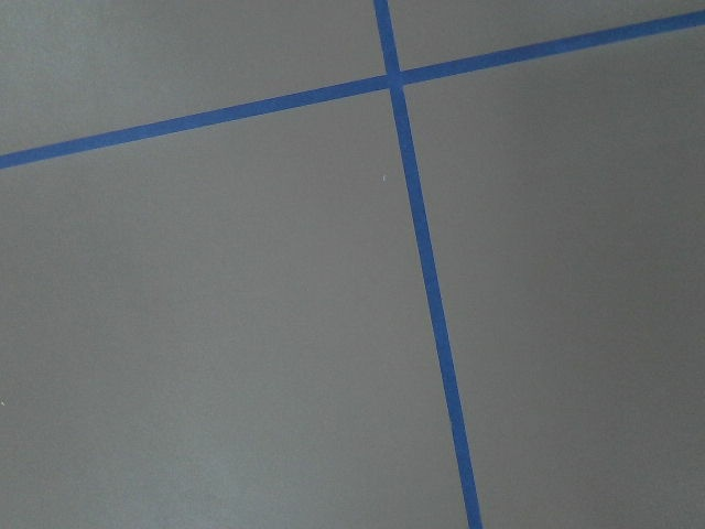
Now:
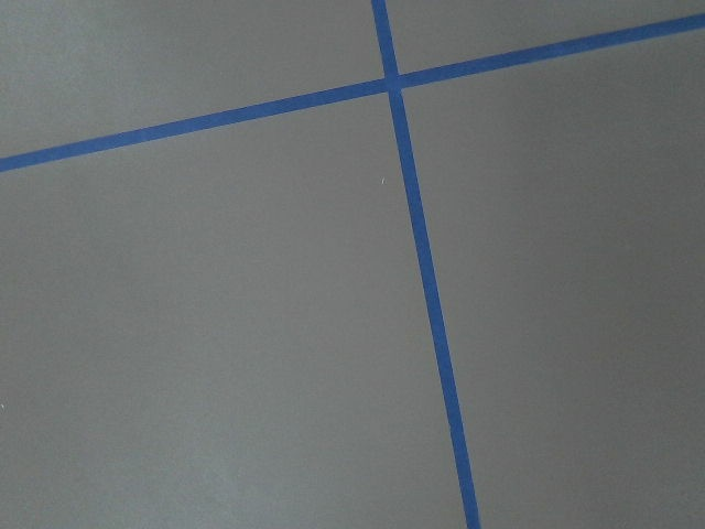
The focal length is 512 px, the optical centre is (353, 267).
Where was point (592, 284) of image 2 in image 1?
[593, 282]
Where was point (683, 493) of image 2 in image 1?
[685, 491]
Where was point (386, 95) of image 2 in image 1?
[387, 92]
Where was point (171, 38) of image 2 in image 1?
[171, 34]
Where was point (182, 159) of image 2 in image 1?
[182, 156]
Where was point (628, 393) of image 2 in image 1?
[630, 391]
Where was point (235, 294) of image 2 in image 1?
[235, 292]
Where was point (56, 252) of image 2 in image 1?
[56, 250]
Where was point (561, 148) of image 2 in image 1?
[563, 145]
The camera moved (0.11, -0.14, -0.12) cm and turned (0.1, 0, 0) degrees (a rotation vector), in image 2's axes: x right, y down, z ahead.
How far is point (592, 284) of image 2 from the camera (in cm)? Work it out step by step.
Same point in image 1: (593, 282)
Lens distortion: small
With the camera's turn undone = (593, 282) rotated by (-0.1, 0, 0) degrees = (593, 283)
Disparity in x = 593 - 592 = 1 px, too small to triangulate
Estimated depth ~ 37.0 cm
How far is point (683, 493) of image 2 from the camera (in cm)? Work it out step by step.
Same point in image 1: (685, 491)
Lens distortion: small
With the camera's turn undone = (685, 491) rotated by (-0.1, 0, 0) degrees = (685, 492)
Disparity in x = 685 - 683 = 2 px, too small to triangulate
Estimated depth ~ 37.5 cm
